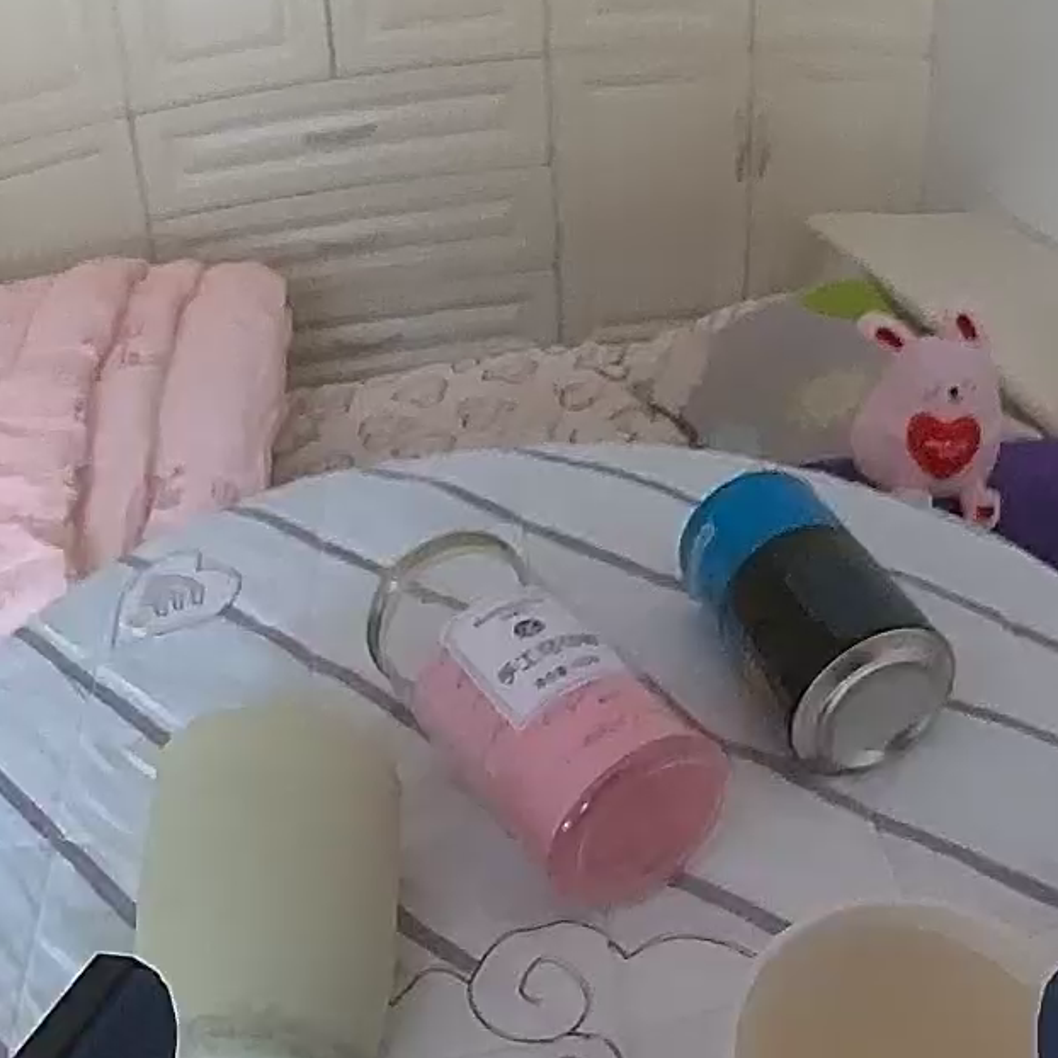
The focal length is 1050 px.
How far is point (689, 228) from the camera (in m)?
1.975
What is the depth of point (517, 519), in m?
0.494
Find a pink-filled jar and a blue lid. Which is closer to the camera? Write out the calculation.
Pink-filled jar: pixel (541, 720), depth ≈ 30.4 cm
Blue lid: pixel (759, 506), depth ≈ 38.9 cm
Depths: 30.4 < 38.9
Closer: pink-filled jar
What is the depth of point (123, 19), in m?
1.488
